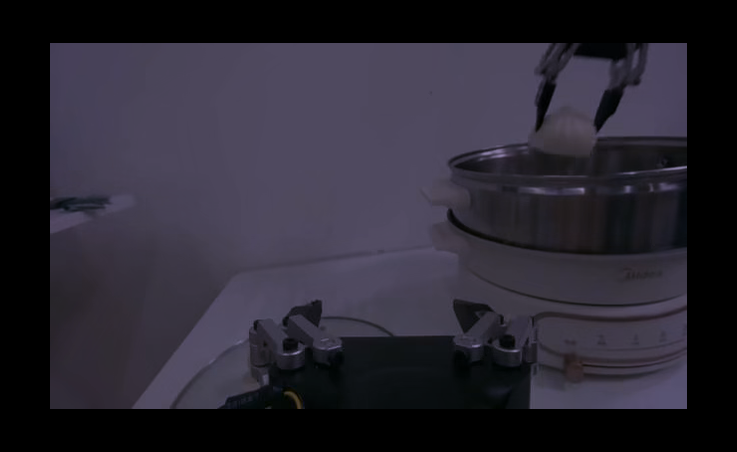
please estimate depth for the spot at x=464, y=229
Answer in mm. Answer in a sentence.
By my estimate, the spot at x=464, y=229 is 387 mm from the camera.

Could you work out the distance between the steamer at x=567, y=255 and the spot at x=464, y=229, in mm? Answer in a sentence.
Taking depth into account, the steamer at x=567, y=255 and the spot at x=464, y=229 are 114 mm apart.

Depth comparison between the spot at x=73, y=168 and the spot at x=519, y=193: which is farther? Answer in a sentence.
Comparing how far the spot at x=73, y=168 and the spot at x=519, y=193 are from the camera, the farther is the spot at x=73, y=168.

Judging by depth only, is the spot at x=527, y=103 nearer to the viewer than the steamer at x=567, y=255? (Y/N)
N

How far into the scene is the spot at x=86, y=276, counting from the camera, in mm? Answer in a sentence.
By my estimate, the spot at x=86, y=276 is 713 mm from the camera.

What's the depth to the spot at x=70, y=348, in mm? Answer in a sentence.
The spot at x=70, y=348 has a depth from the camera of 766 mm.

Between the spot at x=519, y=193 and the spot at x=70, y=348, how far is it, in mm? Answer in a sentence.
In the real scene, the spot at x=70, y=348 and the spot at x=519, y=193 are separated by 1017 mm, point to point.

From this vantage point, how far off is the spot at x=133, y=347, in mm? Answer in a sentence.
From the viewpoint of this photo, the spot at x=133, y=347 is 779 mm away.

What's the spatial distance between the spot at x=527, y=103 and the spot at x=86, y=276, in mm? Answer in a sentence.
The actual distance between the spot at x=527, y=103 and the spot at x=86, y=276 is close to 1017 mm.

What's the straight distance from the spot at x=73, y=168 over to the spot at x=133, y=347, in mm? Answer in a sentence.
A string stretched from the spot at x=73, y=168 to the spot at x=133, y=347 would measure 430 mm.

